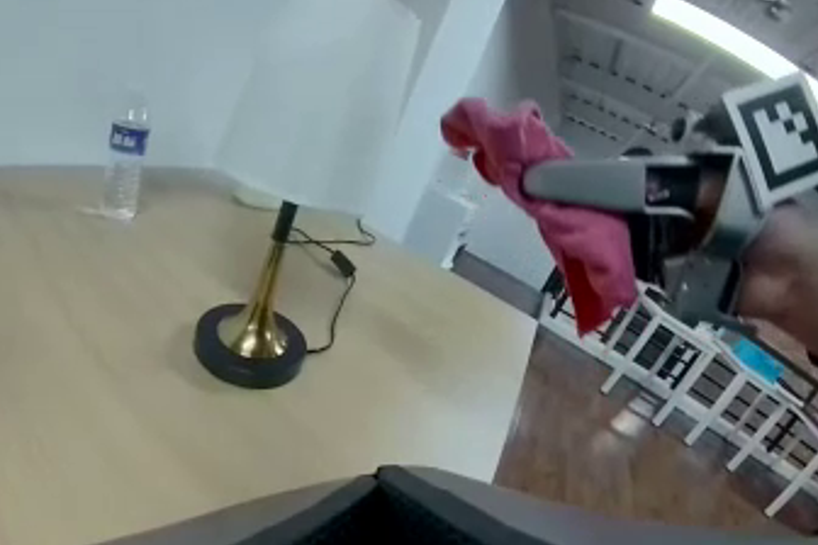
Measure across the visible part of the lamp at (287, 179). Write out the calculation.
Physical size ≈ 12.9 cm
Edge pixels: (220, 152), (362, 209)
Apparent size = sqrt((362 - 220)^2 + (209 - 152)^2) = 153 px
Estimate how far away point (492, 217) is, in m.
5.187
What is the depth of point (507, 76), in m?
2.994
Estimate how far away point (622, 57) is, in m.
3.451
